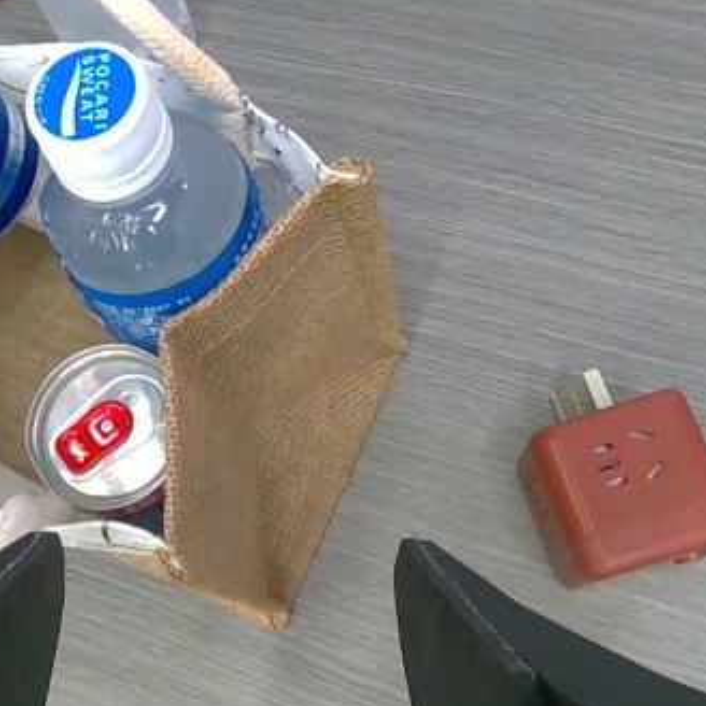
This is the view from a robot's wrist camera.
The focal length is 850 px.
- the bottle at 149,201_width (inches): 2.6
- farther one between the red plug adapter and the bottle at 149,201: red plug adapter
